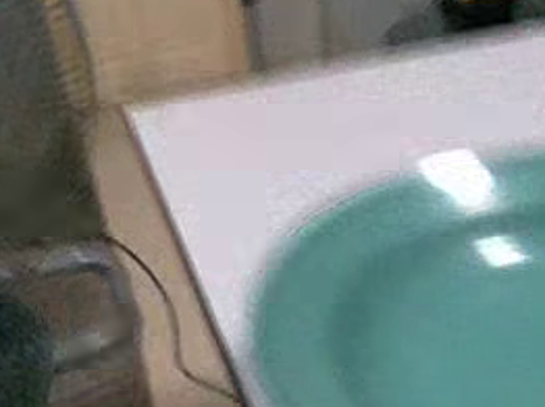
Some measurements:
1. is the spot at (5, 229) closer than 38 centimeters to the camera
no
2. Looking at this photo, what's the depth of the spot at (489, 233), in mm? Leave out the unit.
313
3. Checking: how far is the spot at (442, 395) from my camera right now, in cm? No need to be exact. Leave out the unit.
25
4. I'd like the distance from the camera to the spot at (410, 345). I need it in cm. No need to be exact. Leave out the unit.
27
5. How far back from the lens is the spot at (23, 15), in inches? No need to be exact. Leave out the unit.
30
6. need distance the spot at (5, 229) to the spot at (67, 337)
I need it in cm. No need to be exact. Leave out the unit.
13
